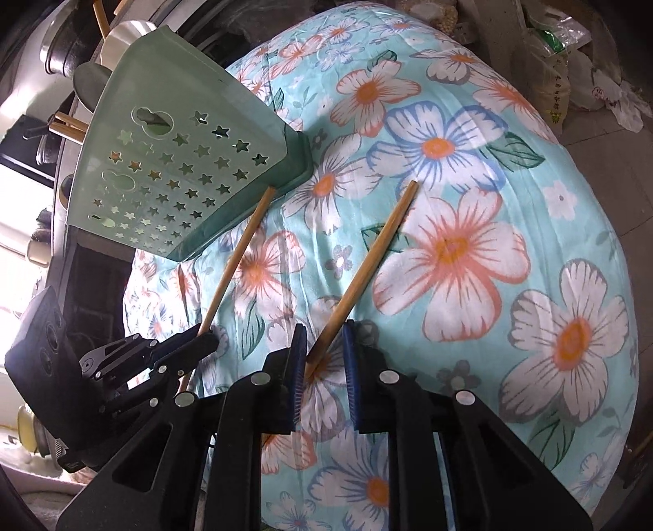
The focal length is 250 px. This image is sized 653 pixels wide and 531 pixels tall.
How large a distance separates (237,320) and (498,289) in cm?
15.5

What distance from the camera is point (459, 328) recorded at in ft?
0.295

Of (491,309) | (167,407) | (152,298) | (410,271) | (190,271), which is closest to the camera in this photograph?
(167,407)

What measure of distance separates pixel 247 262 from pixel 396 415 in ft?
0.468

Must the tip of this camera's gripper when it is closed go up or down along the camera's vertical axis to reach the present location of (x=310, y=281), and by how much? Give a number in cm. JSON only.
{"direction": "up", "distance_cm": 3.0}

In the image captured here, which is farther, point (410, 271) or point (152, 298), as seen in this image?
point (152, 298)

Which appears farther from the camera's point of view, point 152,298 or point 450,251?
point 152,298

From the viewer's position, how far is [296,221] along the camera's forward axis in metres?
0.154

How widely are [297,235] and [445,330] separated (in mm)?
99

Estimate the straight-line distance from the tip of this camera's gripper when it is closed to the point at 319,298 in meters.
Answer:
0.022

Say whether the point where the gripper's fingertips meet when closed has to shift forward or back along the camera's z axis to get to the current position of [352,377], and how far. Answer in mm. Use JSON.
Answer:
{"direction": "back", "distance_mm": 46}

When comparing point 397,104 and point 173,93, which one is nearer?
point 173,93

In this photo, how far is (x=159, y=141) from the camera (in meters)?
0.111

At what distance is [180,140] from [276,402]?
144 millimetres

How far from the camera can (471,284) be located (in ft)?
0.299

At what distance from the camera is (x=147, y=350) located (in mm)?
157

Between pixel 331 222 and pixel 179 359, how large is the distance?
0.463ft

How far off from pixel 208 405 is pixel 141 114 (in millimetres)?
144

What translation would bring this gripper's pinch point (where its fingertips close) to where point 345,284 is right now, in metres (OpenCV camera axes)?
(0.010, -0.029, -0.005)

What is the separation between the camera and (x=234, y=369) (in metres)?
0.154

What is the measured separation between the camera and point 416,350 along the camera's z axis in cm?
9.7

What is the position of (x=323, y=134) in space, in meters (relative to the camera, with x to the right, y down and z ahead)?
(0.000, -0.097, 0.162)

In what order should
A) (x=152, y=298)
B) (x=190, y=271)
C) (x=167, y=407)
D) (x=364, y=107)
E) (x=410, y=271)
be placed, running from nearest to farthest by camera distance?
(x=167, y=407)
(x=410, y=271)
(x=364, y=107)
(x=190, y=271)
(x=152, y=298)

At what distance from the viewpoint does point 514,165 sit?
8.2 cm

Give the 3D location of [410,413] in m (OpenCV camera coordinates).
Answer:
(0.025, 0.041, 0.061)

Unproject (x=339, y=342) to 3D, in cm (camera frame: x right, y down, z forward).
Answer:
(0.8, 3.5, 11.9)

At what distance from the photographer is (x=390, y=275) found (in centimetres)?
11.3
